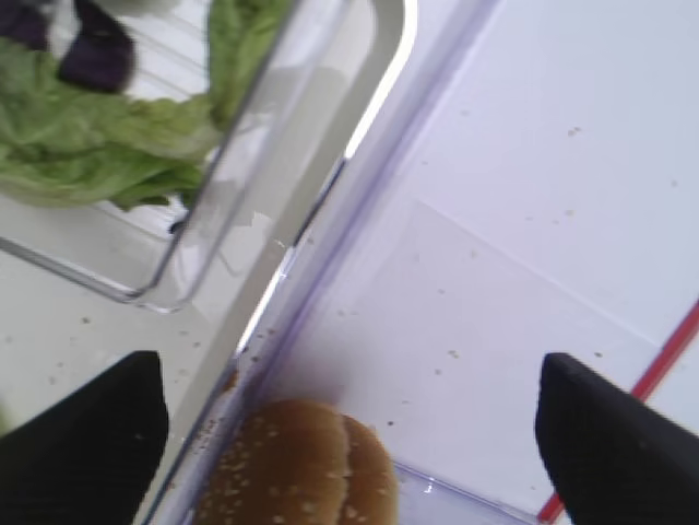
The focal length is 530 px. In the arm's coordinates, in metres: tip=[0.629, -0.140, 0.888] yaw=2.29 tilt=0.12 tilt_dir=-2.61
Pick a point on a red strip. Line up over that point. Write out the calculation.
Red strip: pixel (659, 369)
Spot straight below the gripper: (344, 253)
Error right in the picture ≈ 0.151 m
Error up in the picture ≈ -0.060 m
Picture right, in the arm's axes = (cos(yaw), sin(yaw)) = (cos(2.29), sin(2.29)) = (-0.659, 0.752)
Picture up, in the arm's axes = (-sin(yaw), cos(yaw)) = (-0.752, -0.659)
Move = error right · picture right + error up · picture up = 0.151 · (-0.659, 0.752) + (-0.060) · (-0.752, -0.659) = (-0.054, 0.153) m
Goal = tip + move = (0.629, -0.140) + (-0.054, 0.153) = (0.575, 0.013) m
Distance to move = √((-0.054)² + 0.153²) = 0.162 m
Lined up before the move (within 0.02 m)? 0.162 ≥ 0.02, so no
